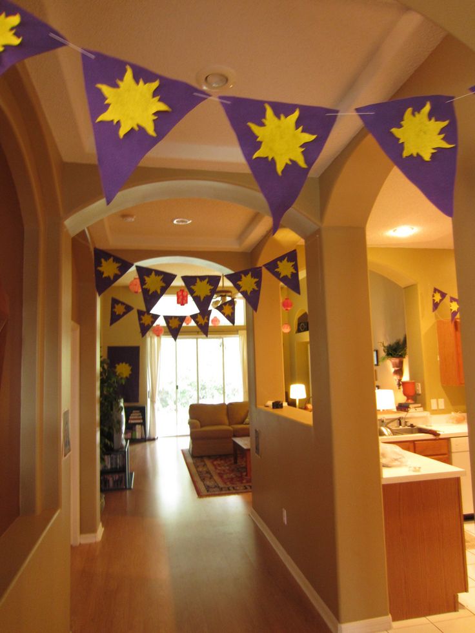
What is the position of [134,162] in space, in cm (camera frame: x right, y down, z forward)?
(-28, -42, 126)

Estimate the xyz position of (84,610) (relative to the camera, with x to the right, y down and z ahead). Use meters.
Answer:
(-1.00, 1.93, 3.02)

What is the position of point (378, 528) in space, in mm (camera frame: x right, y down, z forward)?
(855, 1283, 2787)

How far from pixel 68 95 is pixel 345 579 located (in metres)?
2.96

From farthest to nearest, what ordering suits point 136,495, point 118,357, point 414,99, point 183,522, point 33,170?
point 118,357
point 136,495
point 183,522
point 33,170
point 414,99

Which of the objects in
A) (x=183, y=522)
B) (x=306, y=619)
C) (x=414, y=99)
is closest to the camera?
(x=414, y=99)

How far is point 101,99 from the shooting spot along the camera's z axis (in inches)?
48.6

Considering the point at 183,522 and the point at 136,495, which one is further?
the point at 136,495

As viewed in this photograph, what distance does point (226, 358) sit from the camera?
10.6 meters

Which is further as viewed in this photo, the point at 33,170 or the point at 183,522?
the point at 183,522

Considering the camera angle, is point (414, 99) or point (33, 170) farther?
point (33, 170)

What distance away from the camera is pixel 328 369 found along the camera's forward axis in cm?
287

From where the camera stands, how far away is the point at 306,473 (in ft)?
10.6

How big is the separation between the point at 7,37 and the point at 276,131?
29.4 inches

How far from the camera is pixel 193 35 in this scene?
1816 mm

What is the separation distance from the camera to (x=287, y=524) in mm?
3652

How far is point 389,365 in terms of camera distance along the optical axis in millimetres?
6641

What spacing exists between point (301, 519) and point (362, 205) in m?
2.24

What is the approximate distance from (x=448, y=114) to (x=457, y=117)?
0.13 meters

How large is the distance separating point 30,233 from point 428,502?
289 centimetres

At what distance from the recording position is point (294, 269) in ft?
12.0

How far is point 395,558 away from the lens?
2848 millimetres

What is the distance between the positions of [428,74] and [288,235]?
7.48 ft
